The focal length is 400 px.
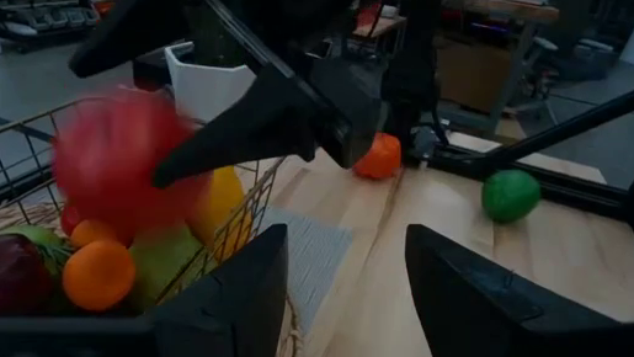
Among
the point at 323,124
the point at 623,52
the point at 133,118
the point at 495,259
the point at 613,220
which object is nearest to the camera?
the point at 323,124

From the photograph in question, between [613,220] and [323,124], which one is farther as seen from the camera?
[613,220]

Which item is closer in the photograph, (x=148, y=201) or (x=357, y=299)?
(x=148, y=201)

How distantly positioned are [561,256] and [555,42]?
331.9 centimetres

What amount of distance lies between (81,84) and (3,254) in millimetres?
3320

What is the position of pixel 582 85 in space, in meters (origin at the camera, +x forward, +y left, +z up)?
(3.989, -2.684, 0.939)

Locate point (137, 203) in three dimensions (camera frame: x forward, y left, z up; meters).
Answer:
(0.201, 0.091, -0.013)

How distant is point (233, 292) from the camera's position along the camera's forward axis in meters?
0.067

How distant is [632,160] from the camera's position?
8.856 ft

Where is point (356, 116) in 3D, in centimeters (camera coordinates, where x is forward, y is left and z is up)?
(16.3, -1.6, 2.5)

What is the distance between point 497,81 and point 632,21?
122.62 inches

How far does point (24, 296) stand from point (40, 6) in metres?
4.283

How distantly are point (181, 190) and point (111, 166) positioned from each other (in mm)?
40

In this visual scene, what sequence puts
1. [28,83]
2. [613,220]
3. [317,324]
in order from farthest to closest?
1. [28,83]
2. [613,220]
3. [317,324]

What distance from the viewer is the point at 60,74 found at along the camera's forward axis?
310.8 centimetres

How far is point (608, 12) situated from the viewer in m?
4.374

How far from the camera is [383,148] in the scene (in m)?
0.582

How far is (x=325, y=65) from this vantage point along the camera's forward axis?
0.171m

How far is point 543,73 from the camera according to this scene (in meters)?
3.322

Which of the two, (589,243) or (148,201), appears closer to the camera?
(148,201)

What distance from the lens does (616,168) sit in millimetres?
2576

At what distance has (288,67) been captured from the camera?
6.96 inches

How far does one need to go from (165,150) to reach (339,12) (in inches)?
4.39
